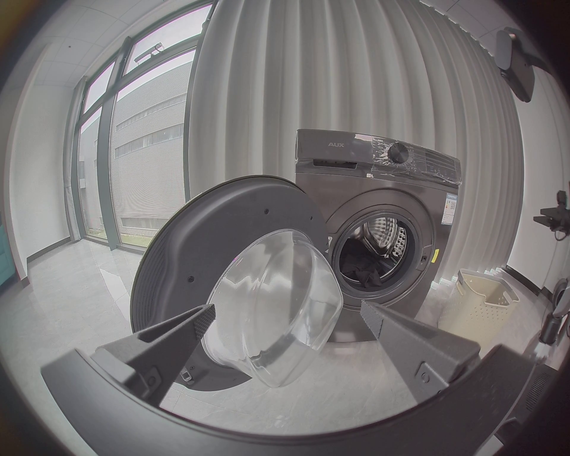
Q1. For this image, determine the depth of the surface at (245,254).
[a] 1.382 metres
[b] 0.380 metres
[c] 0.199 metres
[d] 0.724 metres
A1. c

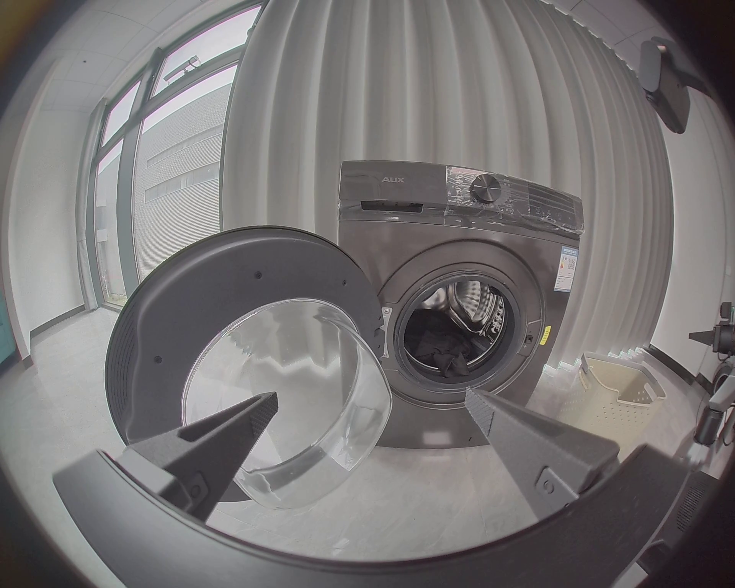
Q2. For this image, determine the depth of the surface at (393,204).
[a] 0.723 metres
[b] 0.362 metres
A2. b

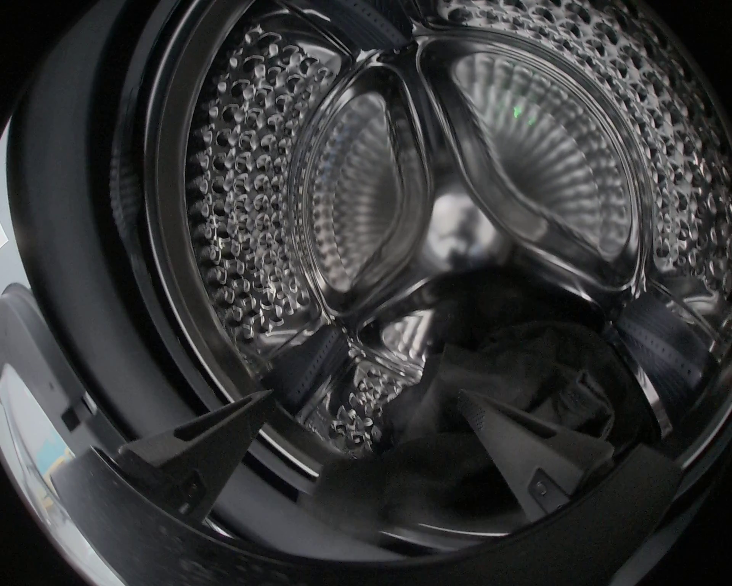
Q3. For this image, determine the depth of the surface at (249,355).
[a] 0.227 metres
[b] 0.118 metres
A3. a

